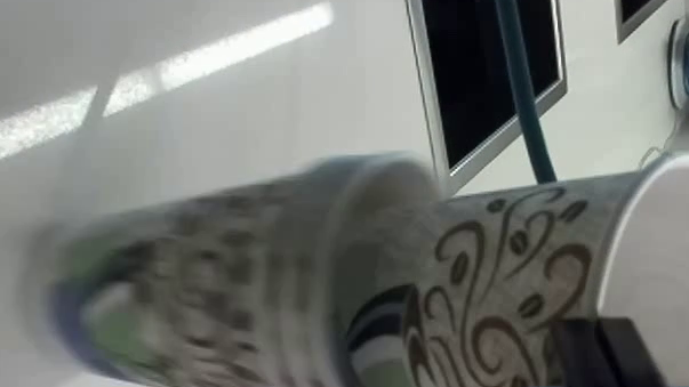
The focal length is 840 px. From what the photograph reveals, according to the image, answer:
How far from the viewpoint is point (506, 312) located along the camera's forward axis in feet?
0.607

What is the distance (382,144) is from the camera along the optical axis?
514 mm

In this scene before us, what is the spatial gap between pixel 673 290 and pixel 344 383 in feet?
0.307

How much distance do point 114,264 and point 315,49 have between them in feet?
0.664

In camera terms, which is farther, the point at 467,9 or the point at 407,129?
the point at 467,9

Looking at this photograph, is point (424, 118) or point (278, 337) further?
point (424, 118)

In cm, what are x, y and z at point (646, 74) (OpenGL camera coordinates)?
(39.1, 15.5, -106.8)

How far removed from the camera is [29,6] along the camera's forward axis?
319 mm

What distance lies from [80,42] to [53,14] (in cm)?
1.4

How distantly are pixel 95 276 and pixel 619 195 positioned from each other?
0.625 ft

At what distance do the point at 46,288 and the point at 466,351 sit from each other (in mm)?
187

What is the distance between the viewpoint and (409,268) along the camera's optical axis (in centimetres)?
21.5

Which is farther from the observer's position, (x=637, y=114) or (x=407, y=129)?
(x=637, y=114)

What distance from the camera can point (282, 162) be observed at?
1.426 ft

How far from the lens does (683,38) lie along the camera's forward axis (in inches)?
48.32

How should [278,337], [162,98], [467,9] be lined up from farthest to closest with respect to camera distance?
[467,9] > [162,98] > [278,337]

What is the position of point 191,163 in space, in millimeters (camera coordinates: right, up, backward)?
(-66, 12, -382)

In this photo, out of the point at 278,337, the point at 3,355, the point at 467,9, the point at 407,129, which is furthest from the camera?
the point at 467,9

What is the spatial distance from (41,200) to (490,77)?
0.404 metres

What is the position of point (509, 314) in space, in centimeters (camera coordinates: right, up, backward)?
(3.7, -2.7, -18.4)

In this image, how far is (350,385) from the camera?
9.01 inches

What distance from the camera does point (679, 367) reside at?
0.217 meters

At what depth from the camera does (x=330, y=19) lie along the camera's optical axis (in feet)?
1.539
